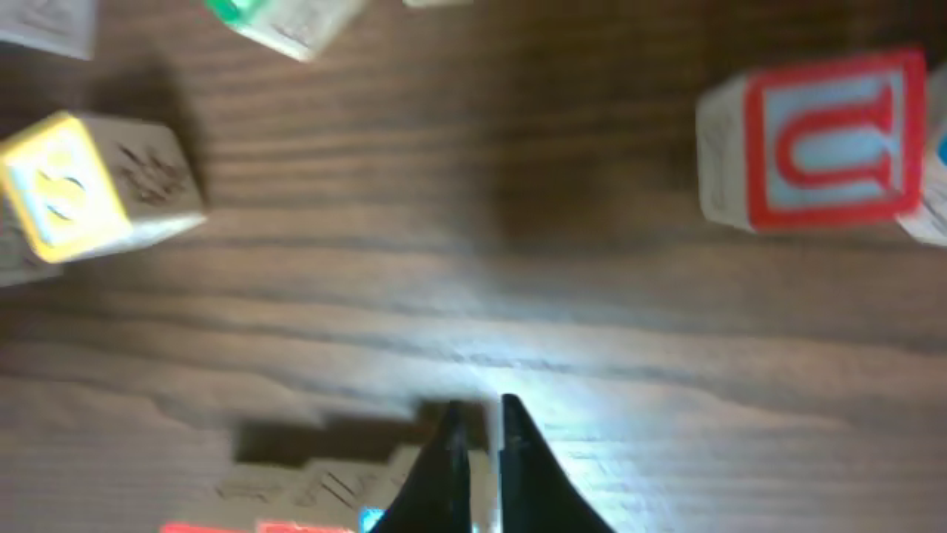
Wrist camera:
the block seen at (810,128) offset from fingertips along pointing direction = 2.0 cm
the block seen at (810,128) left-right relation to gripper = Right
wrist cam up-down from the gripper axis to the block seen at (810,128) = Up by 5.7 cm
